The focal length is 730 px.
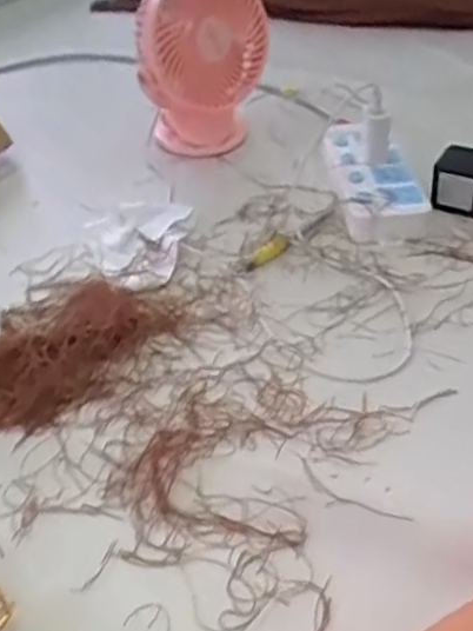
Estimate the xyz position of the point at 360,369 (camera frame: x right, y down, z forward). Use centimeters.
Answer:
(8.6, 3.7, 51.1)

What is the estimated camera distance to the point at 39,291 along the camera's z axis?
1.963ft

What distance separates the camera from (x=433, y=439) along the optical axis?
18.06 inches

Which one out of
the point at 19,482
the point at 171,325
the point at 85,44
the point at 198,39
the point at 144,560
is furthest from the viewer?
the point at 85,44

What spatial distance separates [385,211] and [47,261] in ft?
0.970

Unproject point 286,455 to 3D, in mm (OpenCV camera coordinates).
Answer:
(30, 85, 445)

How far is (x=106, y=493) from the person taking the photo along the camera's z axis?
0.436 meters

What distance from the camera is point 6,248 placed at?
661 millimetres

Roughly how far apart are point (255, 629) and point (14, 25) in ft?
4.647

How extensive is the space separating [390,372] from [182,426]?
0.151m

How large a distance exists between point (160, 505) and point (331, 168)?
40.7cm

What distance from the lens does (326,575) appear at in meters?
0.394

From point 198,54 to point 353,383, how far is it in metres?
0.395

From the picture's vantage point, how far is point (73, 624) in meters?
0.376

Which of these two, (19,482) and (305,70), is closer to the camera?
(19,482)

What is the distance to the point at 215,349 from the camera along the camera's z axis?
0.536 m

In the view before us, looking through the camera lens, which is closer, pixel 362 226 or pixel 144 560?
pixel 144 560

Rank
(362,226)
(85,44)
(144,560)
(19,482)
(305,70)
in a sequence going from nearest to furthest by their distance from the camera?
(144,560) → (19,482) → (362,226) → (305,70) → (85,44)

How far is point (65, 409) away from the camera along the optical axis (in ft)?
1.576

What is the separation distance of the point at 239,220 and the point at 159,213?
74mm

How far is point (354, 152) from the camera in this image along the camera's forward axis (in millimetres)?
715

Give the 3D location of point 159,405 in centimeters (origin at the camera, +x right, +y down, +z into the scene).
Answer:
(-5.2, 6.0, 48.7)

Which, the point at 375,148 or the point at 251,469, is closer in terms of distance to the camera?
the point at 251,469
